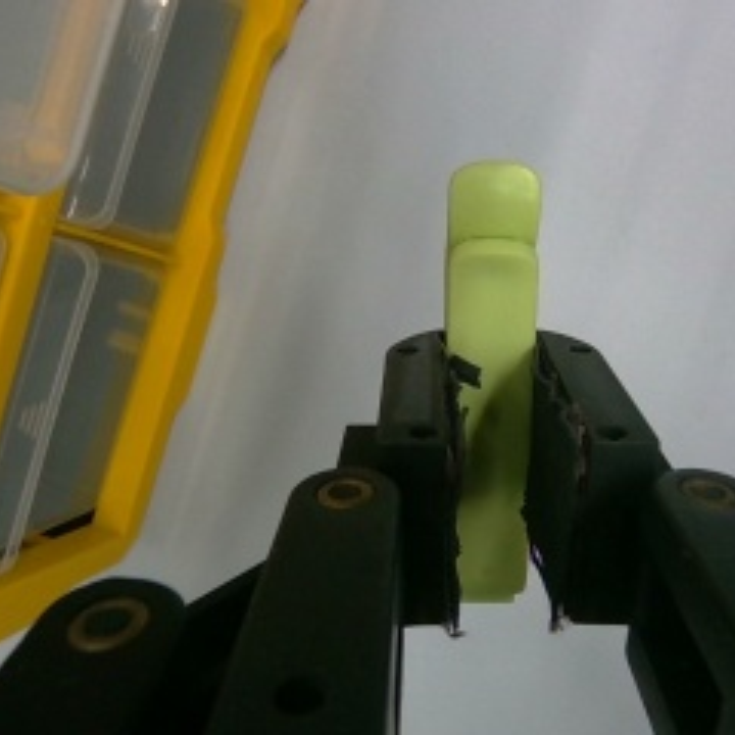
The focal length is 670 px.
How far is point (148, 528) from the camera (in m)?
0.32
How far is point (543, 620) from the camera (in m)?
0.29
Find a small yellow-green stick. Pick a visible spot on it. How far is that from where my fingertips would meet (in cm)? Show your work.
Where the fingertips would meet: pixel (482, 412), depth ≈ 11.4 cm
Small yellow-green stick: pixel (494, 197), depth ≈ 8.0 cm
Forward = object depth - fingertip depth = 8.0 - 11.4 = -3.4 cm
Right of the fingertips ≈ -0.1 cm
Down from the fingertips ≈ -2.8 cm
Straight-line distance = √(forward² + right² + down²) = √((-3.4)² + (-0.1)² + (-2.8)²) = 4.4 cm
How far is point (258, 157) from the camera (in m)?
0.31
